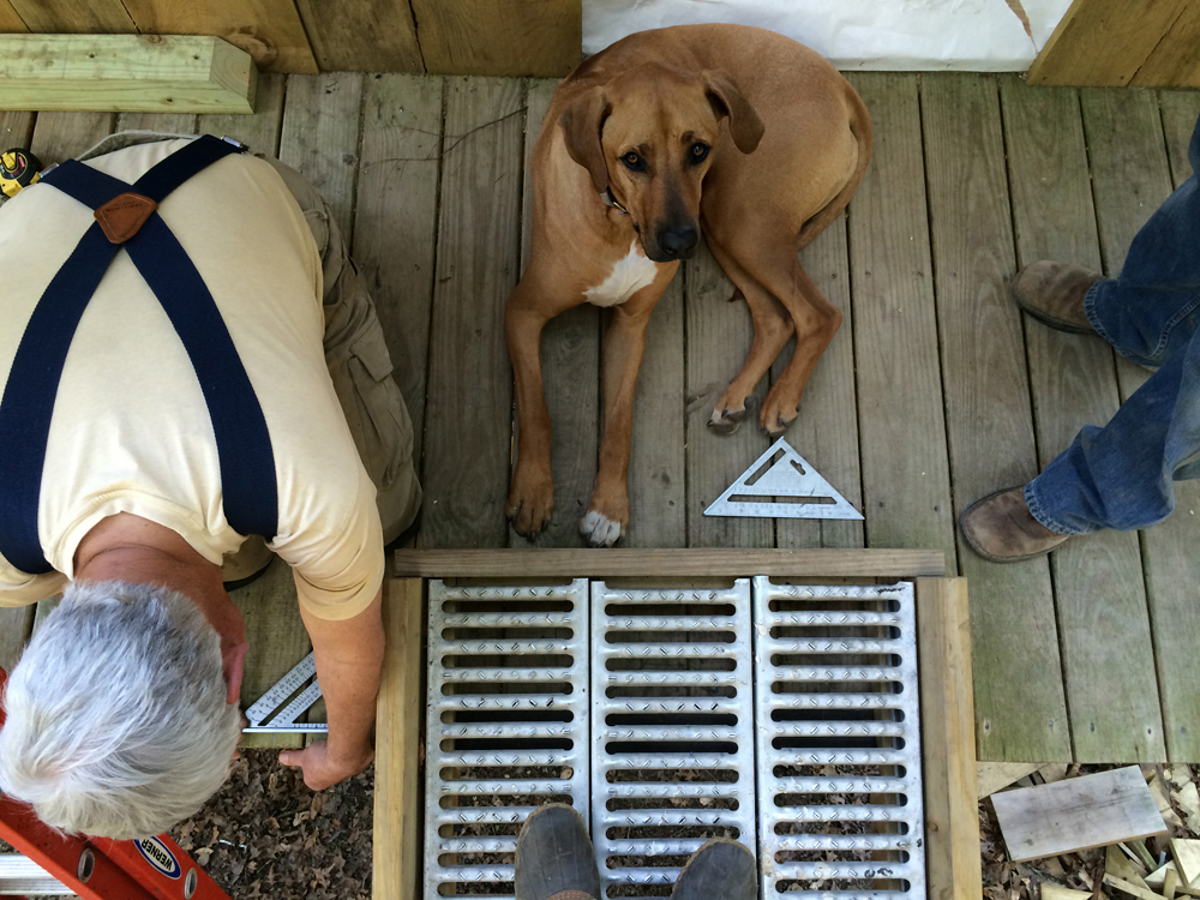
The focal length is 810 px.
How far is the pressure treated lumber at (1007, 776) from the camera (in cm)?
226.4
